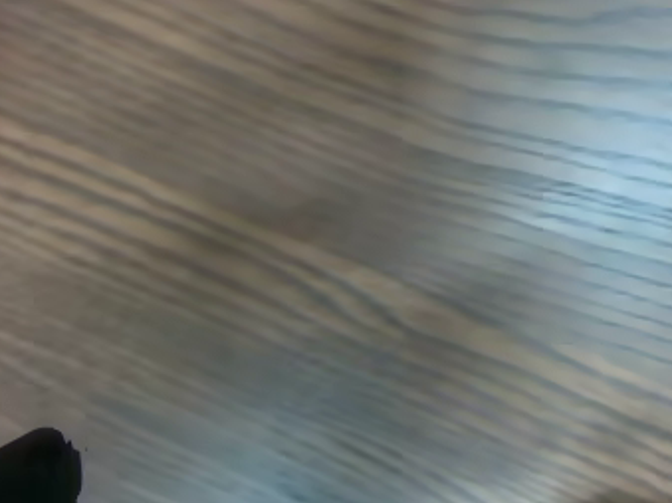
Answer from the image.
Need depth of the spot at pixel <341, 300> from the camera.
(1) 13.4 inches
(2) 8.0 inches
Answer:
(2) 8.0 inches
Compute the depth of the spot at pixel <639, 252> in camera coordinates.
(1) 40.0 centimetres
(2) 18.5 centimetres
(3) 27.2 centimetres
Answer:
(2) 18.5 centimetres
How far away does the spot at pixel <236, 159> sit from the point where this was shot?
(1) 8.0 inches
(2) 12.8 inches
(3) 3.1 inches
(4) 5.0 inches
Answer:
(1) 8.0 inches
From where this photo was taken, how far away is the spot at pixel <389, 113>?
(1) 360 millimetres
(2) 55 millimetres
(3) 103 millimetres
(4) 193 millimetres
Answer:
(4) 193 millimetres
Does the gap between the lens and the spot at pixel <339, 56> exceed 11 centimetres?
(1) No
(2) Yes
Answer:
(2) Yes
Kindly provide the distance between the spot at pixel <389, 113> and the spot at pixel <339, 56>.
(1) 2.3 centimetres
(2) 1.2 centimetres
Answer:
(1) 2.3 centimetres
